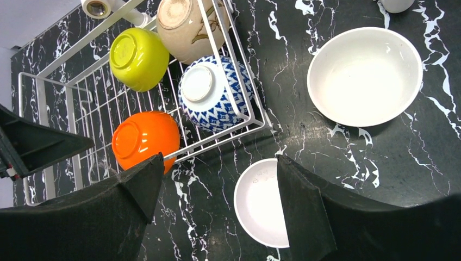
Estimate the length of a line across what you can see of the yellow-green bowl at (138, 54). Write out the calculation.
Actual size ≈ 10.0 cm
Edges: (114, 41), (163, 74)
Size in pixels = √((163 - 114)² + (74 - 41)²) = 59 px
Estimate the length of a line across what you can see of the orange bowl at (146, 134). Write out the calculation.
Actual size ≈ 10.7 cm
Edges: (112, 148), (177, 125)
Size in pixels = √((177 - 112)² + (148 - 125)²) = 69 px
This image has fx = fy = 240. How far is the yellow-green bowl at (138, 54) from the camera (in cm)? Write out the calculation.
Depth = focal length · actual size / size in pixels = 240 · 10.0 / 59 = 40.7 cm
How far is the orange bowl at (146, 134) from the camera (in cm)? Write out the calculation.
Depth = focal length · actual size / size in pixels = 240 · 10.7 / 69 = 37.2 cm
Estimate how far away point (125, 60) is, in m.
0.381
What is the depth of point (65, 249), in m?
0.062
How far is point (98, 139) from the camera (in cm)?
53.3
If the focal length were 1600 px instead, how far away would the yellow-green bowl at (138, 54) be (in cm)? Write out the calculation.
Depth = focal length · actual size / size in pixels = 1600 · 10.0 / 59 = 271.2 cm
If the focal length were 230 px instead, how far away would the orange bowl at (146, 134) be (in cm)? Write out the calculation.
Depth = focal length · actual size / size in pixels = 230 · 10.7 / 69 = 35.7 cm
